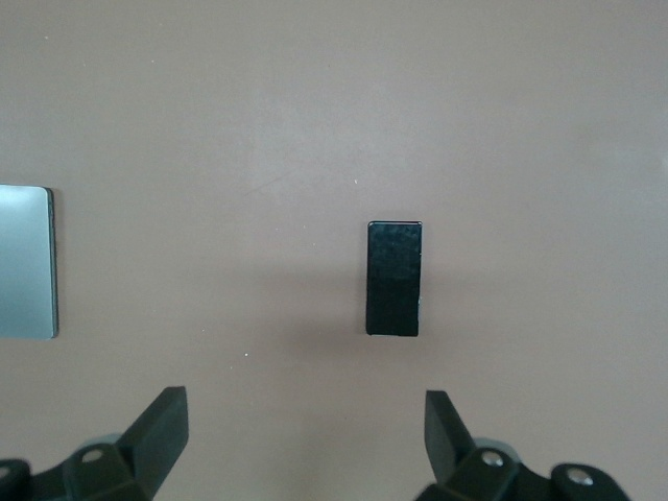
From where the picture was taken, the surface at <105, 69> is about 52.4 cm away.
The surface at <197, 332> appears at a camera distance of 56.6 cm.
Straight-line distance, the surface at <316, 483> to the surface at <394, 364>: 21.5 cm.
Going straight from the surface at <328, 258> to the surface at <56, 101> covers 41.5 cm.
The surface at <394, 364> is at a depth of 57.0 cm.
The range from the camera to the surface at <328, 258> is 55.2 cm.
